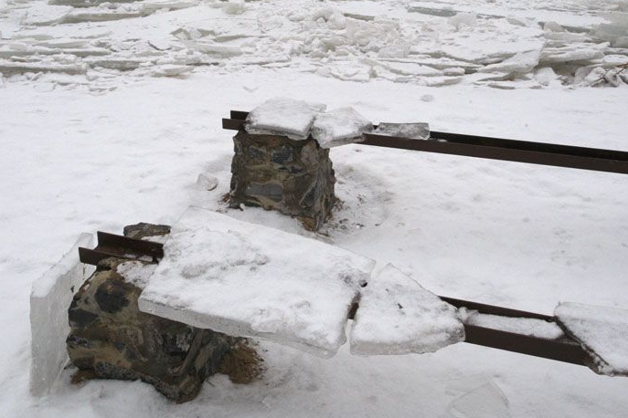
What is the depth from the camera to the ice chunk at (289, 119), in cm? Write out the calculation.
Edge pixels: (244, 129), (326, 107)
True size parallel to the image plane ≈ 39.0 cm
Size in the image = √((326 − 244)² + (129 − 107)²) = 85 px
Focal length ≈ 540 px
Distance = focal length × true size ÷ size in the image = 540 × 39.0 ÷ 85 = 247.8 cm
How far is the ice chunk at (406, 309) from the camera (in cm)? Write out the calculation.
Edge pixels: (350, 331), (465, 331)
True size parallel to the image plane ≈ 32.2 cm
Size in the image = 465 − 350 = 115 px
Distance = focal length × true size ÷ size in the image = 540 × 32.2 ÷ 115 = 151.2 cm
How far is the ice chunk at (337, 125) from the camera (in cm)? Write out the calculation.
Edge pixels: (310, 135), (371, 122)
True size parallel to the image plane ≈ 28.7 cm
Size in the image = √((371 − 310)² + (135 − 122)²) = 62 px
Distance = focal length × true size ÷ size in the image = 540 × 28.7 ÷ 62 = 250.0 cm
